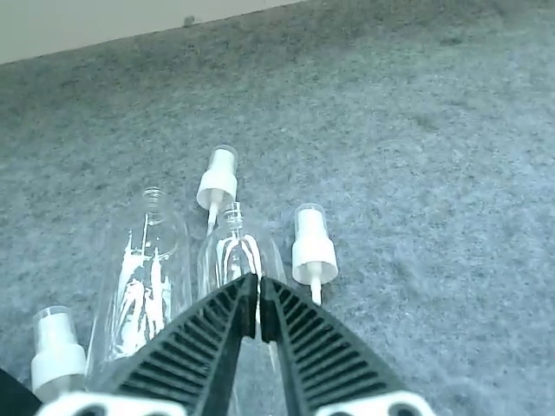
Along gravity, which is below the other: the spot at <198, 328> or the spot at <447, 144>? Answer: The spot at <447, 144> is lower.
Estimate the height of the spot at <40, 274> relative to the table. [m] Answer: It's 0.000 metres up.
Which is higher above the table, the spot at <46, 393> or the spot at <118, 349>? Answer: The spot at <118, 349> is higher.
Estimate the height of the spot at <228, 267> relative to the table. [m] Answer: It's 0.034 metres up.
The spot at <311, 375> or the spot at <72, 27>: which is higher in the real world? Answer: The spot at <311, 375> is higher.
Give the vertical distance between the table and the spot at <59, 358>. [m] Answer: It's 0.017 metres up.
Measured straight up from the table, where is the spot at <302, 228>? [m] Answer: It's 0.016 metres up.
